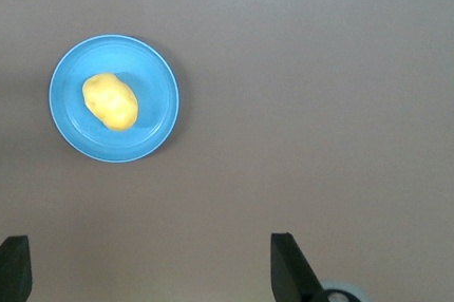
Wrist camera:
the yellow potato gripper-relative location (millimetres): left by 80 / up by 0 / forward by 414
